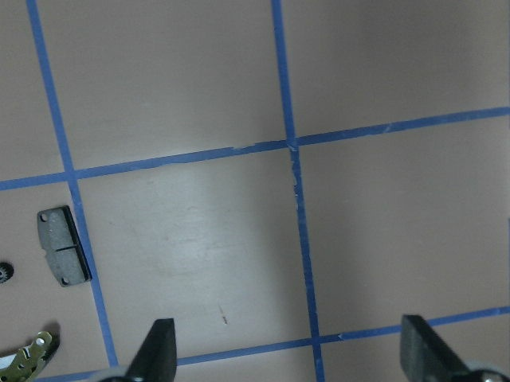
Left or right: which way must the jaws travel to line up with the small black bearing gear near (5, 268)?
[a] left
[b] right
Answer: a
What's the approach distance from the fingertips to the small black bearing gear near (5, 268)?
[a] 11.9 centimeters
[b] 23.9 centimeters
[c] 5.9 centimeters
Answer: b
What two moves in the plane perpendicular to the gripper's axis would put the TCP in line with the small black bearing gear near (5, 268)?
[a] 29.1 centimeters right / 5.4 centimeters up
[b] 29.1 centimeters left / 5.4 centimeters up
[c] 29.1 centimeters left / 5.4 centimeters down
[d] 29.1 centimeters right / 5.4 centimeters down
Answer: c
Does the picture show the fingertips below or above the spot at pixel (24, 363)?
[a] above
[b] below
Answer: a
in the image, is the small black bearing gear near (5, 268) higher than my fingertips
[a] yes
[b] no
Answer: a
